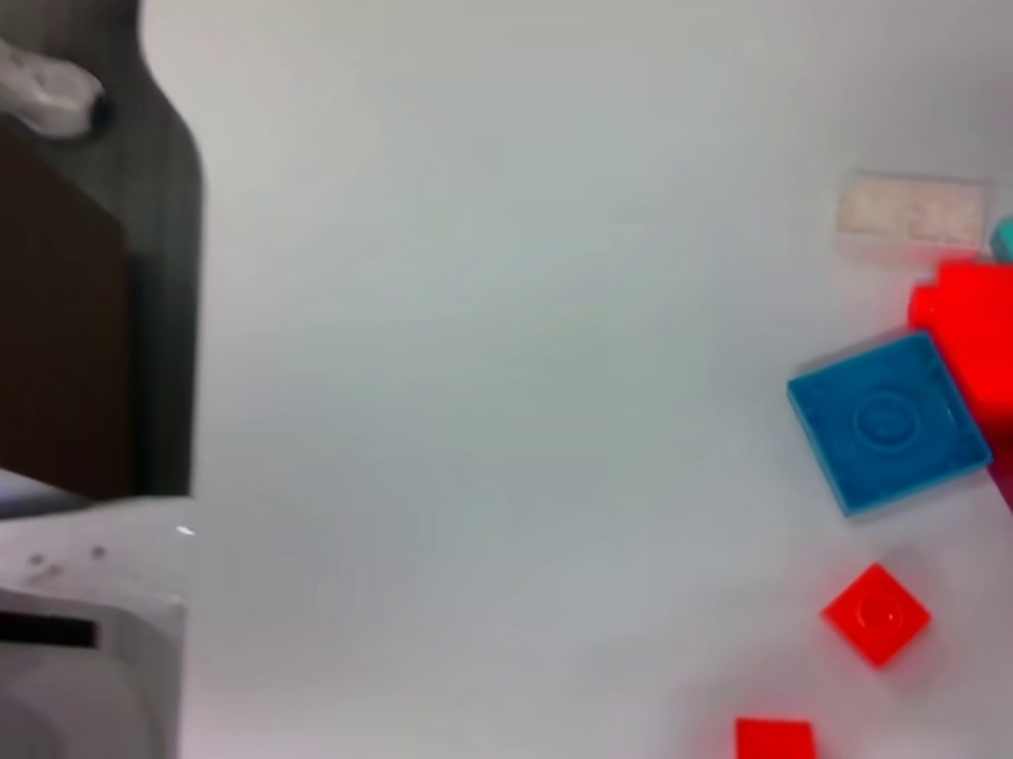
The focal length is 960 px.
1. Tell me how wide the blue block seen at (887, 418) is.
3.3 centimeters.
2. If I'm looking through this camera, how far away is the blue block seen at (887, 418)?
20.9 centimeters.
